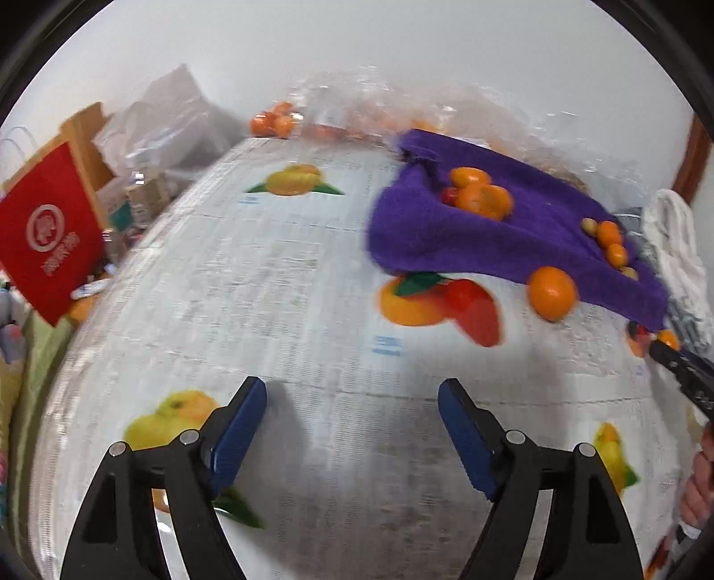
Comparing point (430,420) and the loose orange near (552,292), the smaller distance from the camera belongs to point (430,420).
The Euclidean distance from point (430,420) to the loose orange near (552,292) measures 5 inches.
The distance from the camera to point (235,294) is 6 inches.
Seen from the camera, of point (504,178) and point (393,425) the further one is point (504,178).
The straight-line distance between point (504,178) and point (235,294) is 13 inches.
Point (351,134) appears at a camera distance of 11 inches.
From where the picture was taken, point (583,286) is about 7 inches away.
